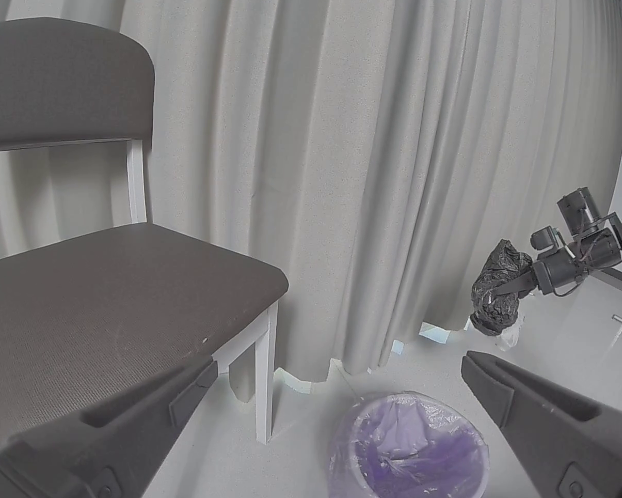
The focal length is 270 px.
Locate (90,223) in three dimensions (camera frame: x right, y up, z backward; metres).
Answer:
(-0.460, 0.043, -0.465)

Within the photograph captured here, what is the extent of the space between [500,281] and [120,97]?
72.8 centimetres

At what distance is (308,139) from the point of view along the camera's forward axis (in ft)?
1.70

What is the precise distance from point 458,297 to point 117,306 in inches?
39.75

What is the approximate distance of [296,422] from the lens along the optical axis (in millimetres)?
607

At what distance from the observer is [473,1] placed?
47.1 centimetres

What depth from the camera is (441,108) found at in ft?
1.63

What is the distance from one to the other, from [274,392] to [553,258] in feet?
2.31

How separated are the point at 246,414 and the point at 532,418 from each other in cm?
70.6

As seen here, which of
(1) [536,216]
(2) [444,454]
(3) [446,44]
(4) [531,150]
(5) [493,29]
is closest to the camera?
(2) [444,454]

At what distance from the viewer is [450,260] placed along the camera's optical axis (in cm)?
86.7

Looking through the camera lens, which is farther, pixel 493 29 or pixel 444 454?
pixel 493 29

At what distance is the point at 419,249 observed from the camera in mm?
643

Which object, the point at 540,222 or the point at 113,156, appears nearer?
the point at 113,156

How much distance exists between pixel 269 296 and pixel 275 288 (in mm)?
18

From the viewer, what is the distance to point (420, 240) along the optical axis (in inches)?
24.87

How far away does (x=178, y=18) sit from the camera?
0.35 metres

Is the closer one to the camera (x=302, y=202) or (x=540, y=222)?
(x=302, y=202)

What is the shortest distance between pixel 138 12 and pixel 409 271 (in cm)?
85.6

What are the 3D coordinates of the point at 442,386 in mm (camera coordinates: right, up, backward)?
(410, -446, -747)

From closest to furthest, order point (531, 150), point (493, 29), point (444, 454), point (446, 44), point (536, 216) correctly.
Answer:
point (444, 454) < point (446, 44) < point (493, 29) < point (531, 150) < point (536, 216)

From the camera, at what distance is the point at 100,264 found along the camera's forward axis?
1.100 ft

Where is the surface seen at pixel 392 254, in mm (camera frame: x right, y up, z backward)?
(189, -14, -603)
